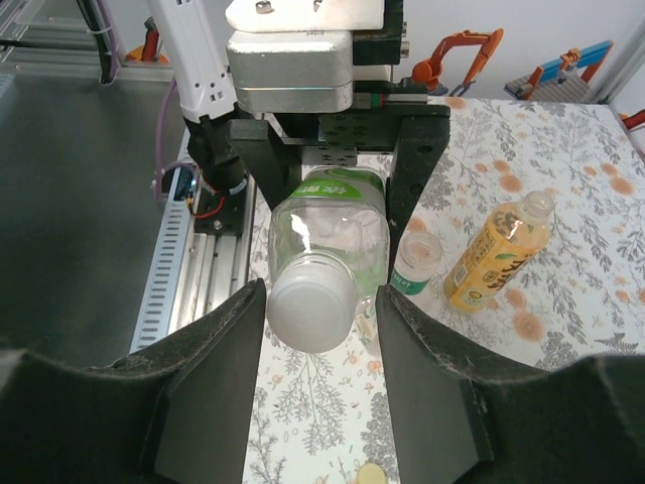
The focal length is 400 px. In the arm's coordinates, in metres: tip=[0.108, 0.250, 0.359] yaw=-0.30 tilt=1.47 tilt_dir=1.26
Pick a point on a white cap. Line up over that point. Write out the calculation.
White cap: pixel (312, 297)
Where the gripper would land: (319, 291)
Error right in the picture ≈ -0.003 m
Error up in the picture ≈ -0.005 m
Picture right, in the arm's axes = (cos(yaw), sin(yaw)) = (cos(-0.30), sin(-0.30)) = (0.955, -0.296)
Picture up, in the arm's axes = (-sin(yaw), cos(yaw)) = (0.296, 0.955)
Move = error right × picture right + error up × picture up = -0.003 × (0.955, -0.296) + (-0.005) × (0.296, 0.955) = (-0.004, -0.004) m
New position = tip + move = (0.108, 0.250) + (-0.004, -0.004) = (0.104, 0.246) m
Length of the move = √((-0.004)² + (-0.004)²) = 0.006 m
Lined up before moving (within 0.02 m)? 0.006 < 0.02, so yes
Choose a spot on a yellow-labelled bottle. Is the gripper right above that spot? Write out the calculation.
Yellow-labelled bottle: pixel (516, 232)
Where the gripper would land: (319, 291)
Error right in the picture ≈ 0.208 m
Error up in the picture ≈ 0.162 m
Picture right, in the arm's axes = (cos(yaw), sin(yaw)) = (cos(-0.30), sin(-0.30)) = (0.955, -0.296)
Picture up, in the arm's axes = (-sin(yaw), cos(yaw)) = (0.296, 0.955)
Move = error right × picture right + error up × picture up = 0.208 × (0.955, -0.296) + 0.162 × (0.296, 0.955) = (0.247, 0.093) m
New position = tip + move = (0.108, 0.250) + (0.247, 0.093) = (0.355, 0.343) m
Length of the move = √(0.247² + 0.093²) = 0.264 m
Lined up (within 0.02 m)? 0.264 ≥ 0.02, so no
